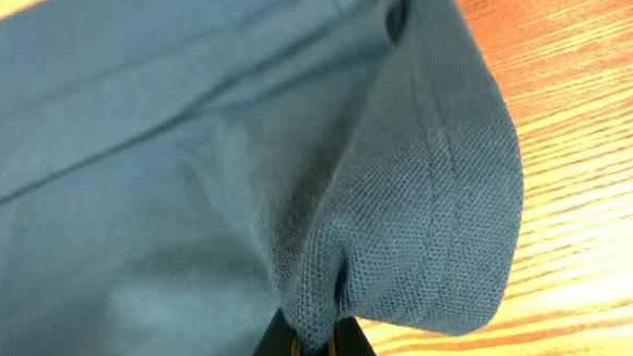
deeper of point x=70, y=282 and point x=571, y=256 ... Point x=70, y=282
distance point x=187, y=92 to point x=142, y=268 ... 0.136 m
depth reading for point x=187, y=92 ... 0.241 m
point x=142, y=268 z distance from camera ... 0.264 m
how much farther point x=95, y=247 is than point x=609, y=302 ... 0.061 m
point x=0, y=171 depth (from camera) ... 0.283 m
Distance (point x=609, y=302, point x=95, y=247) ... 0.368 m
